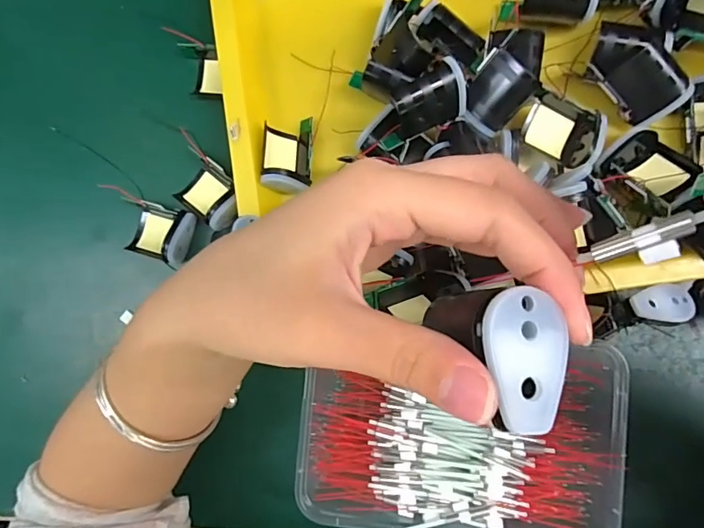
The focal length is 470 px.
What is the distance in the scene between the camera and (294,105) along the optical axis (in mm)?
323

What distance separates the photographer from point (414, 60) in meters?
0.275

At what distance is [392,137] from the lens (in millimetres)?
286

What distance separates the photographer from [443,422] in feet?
0.881

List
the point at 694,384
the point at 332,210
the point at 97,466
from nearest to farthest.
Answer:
the point at 332,210 < the point at 97,466 < the point at 694,384

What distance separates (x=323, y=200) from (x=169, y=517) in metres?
0.214

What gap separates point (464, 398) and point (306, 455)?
0.545 ft

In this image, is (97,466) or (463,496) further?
(463,496)

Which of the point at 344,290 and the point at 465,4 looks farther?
the point at 465,4

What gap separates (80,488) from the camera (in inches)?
8.95

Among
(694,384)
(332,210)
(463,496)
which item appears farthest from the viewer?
(694,384)

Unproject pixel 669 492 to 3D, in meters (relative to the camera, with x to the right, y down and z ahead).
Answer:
(0.193, 0.139, 0.290)

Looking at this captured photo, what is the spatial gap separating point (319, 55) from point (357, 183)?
0.227 m

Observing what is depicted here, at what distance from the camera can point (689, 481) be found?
28.6cm

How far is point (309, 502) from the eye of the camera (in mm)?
251

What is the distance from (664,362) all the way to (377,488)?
0.190m

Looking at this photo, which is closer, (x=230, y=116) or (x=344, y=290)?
(x=344, y=290)

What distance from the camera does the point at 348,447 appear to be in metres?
0.264

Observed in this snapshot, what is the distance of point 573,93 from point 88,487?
354mm

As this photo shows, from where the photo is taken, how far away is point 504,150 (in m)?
0.287

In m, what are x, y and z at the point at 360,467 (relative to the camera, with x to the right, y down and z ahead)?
(0.004, 0.109, 0.253)

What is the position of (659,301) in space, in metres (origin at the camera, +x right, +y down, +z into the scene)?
(0.165, 0.020, 0.256)

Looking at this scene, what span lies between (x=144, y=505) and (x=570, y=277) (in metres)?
0.246
